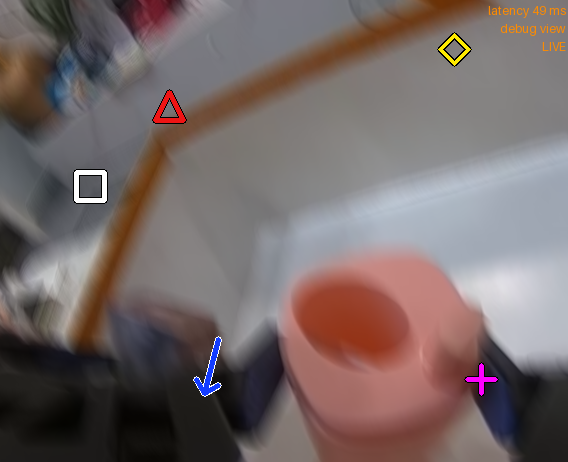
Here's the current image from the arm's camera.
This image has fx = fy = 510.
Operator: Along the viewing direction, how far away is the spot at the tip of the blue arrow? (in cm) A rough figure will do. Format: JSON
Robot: {"answer_cm": 9}
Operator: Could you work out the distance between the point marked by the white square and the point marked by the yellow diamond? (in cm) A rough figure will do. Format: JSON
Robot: {"answer_cm": 214}
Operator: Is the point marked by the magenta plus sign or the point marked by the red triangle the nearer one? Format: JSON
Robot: {"answer": "point marked by the magenta plus sign"}
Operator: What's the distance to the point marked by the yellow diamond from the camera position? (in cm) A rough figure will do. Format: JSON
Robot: {"answer_cm": 21}
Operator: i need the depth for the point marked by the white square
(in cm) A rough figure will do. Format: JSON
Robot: {"answer_cm": 214}
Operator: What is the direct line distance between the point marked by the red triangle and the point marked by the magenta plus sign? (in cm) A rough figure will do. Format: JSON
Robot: {"answer_cm": 172}
